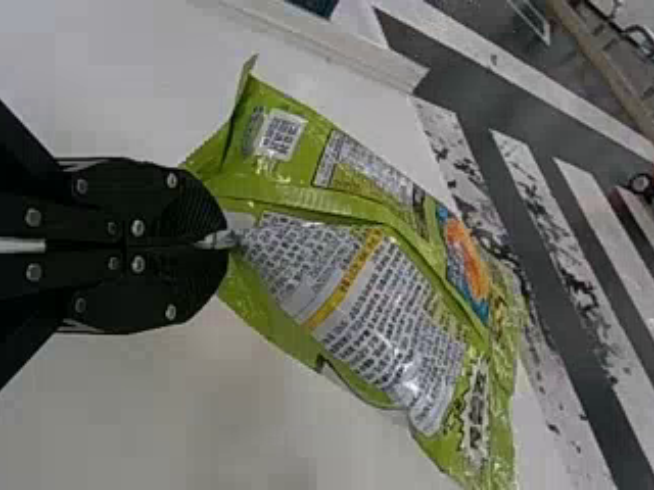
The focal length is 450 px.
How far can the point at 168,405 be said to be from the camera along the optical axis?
27.3 cm

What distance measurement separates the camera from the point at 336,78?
576 millimetres

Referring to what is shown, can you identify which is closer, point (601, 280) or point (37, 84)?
point (37, 84)

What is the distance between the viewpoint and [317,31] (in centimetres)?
56.7

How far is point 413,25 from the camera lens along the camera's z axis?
9.862 feet

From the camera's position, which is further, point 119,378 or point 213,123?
point 213,123

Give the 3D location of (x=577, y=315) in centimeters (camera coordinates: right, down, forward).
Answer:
(124.0, 35.0, 209.4)

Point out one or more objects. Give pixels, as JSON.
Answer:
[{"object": "green bag", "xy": [389, 315]}]

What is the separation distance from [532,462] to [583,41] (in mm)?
7735

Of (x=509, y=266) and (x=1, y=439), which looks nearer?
(x=1, y=439)

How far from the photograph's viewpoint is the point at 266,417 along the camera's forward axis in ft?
0.97

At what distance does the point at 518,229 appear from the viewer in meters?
2.24

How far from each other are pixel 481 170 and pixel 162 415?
7.757 ft

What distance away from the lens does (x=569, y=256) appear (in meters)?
2.39

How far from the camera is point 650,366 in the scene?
2209 millimetres

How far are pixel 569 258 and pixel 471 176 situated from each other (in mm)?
747

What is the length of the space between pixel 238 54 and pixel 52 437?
0.41m

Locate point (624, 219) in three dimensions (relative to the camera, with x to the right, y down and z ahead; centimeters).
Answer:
(231.3, -19.9, 324.9)
